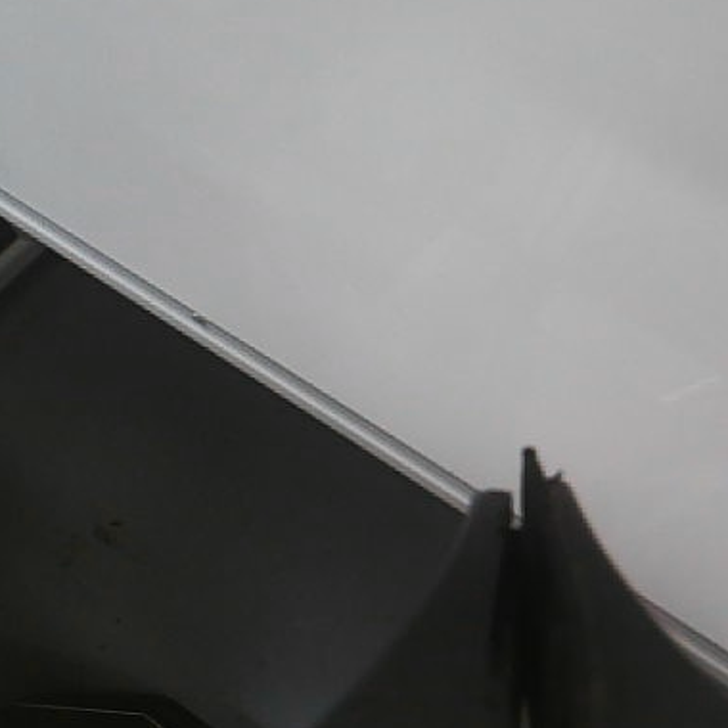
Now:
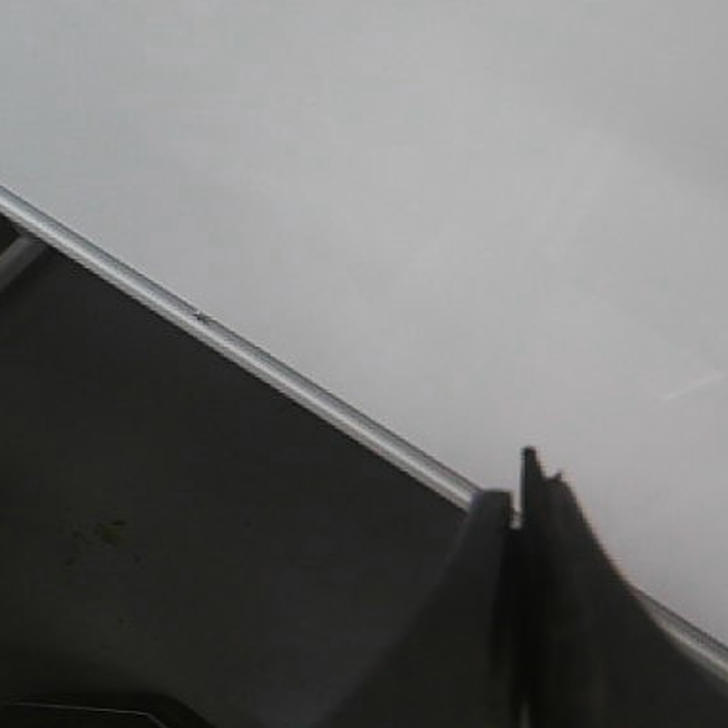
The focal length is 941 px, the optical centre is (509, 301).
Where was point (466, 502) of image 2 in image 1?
[463, 503]
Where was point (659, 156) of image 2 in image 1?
[657, 159]
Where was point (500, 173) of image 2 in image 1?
[498, 175]
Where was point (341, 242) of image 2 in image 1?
[339, 244]
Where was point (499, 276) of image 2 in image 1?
[496, 279]
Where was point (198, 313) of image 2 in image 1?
[196, 315]
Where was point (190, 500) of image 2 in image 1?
[187, 501]
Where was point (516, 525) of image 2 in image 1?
on the gripper
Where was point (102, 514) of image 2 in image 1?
[99, 515]
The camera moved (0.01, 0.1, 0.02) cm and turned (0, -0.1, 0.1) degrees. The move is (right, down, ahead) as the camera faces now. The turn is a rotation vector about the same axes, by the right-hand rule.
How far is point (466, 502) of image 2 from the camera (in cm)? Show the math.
Same point in image 1: (463, 503)
Lens distortion: small
With the camera's turn undone = (463, 503) rotated by (0, 0.1, -0.1) degrees = (465, 503)
Disparity in x = 465 - 466 = -1 px, too small to triangulate
Estimated depth ≈ 48.6 cm
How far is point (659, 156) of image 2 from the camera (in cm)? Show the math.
Same point in image 1: (657, 159)
Lens distortion: small
With the camera's turn undone = (657, 159) rotated by (0, 0.1, -0.1) degrees = (658, 159)
Disparity in y = 159 - 156 = 3 px, too small to triangulate
Estimated depth ≈ 37.7 cm
